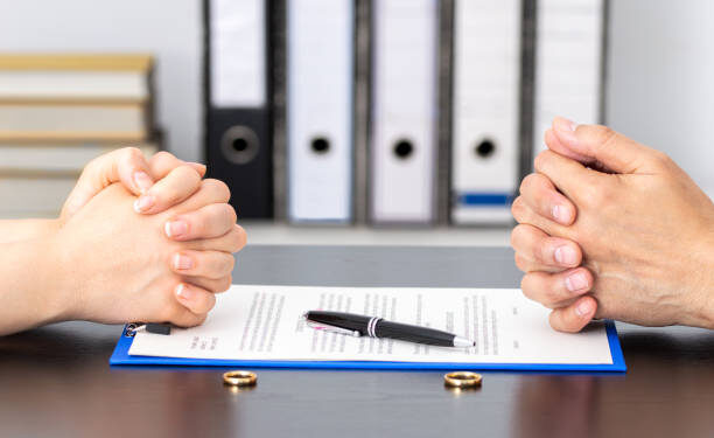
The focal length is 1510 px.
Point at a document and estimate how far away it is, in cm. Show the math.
Location: (417, 306)
Endpoints: (137, 334), (606, 334)
Size in the image = 606 - 137 = 469 px
True size ~ 29.9 cm
Distance = focal length * true size / size in the image = 1510 * 29.9 / 469 = 96.3 cm
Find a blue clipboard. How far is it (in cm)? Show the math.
Location: (257, 363)
Endpoints: (110, 360), (624, 363)
Size in the image = sqrt((624 - 110)**2 + (363 - 360)**2) = 514 px
True size ~ 31.2 cm
Distance = focal length * true size / size in the image = 1510 * 31.2 / 514 = 91.7 cm
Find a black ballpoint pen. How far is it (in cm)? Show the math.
Location: (382, 328)
Endpoints: (303, 315), (475, 343)
Size in the image = sqrt((475 - 303)**2 + (343 - 315)**2) = 174 px
True size ~ 10.9 cm
Distance = focal length * true size / size in the image = 1510 * 10.9 / 174 = 94.6 cm
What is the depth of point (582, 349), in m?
0.93
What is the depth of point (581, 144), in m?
0.96
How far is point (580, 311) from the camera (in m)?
0.94
